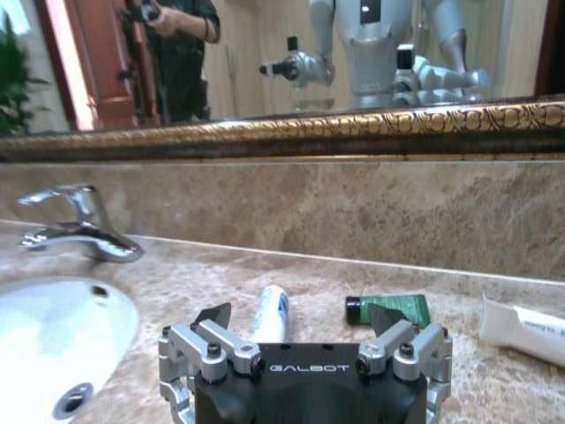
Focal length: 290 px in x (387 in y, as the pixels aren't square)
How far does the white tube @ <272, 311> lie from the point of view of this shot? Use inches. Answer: 13.2 in
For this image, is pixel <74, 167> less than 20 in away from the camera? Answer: No
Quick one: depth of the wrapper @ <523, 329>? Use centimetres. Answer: 28.0 cm
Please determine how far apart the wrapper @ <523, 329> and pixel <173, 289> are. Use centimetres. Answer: 45.4 cm
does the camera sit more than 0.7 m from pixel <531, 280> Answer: No
